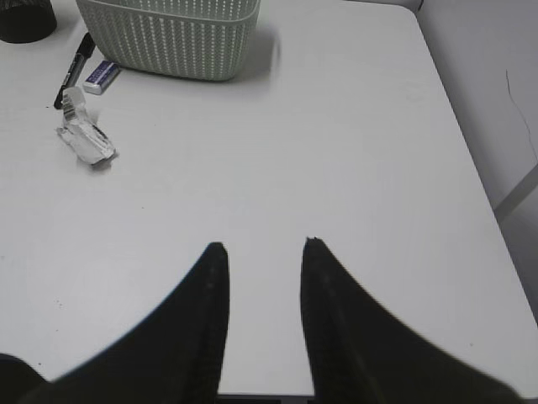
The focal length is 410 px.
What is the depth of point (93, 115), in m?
0.460
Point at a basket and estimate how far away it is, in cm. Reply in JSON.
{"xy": [183, 38], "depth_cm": 45.5}
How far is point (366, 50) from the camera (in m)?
0.586
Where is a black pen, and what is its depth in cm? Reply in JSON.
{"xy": [87, 46], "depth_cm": 52.5}
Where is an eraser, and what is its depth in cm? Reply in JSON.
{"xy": [105, 73], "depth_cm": 48.9}
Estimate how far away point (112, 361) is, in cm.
6.5
